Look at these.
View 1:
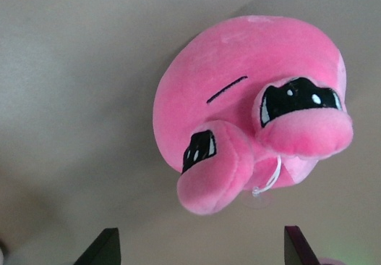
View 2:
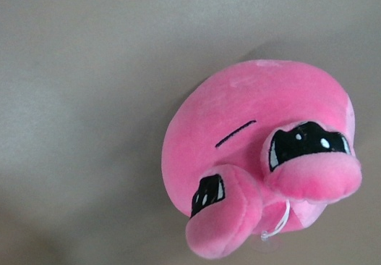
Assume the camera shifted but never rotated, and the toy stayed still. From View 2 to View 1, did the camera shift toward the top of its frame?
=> no
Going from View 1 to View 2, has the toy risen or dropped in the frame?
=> dropped
